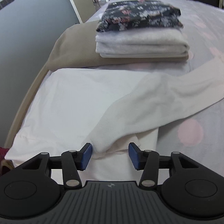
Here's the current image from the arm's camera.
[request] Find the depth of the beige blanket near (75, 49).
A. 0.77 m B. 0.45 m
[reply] B
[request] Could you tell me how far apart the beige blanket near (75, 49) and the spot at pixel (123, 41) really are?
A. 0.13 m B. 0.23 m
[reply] B
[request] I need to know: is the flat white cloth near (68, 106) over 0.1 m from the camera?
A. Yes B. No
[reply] A
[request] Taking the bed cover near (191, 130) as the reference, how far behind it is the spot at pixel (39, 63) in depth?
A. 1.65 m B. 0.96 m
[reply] B
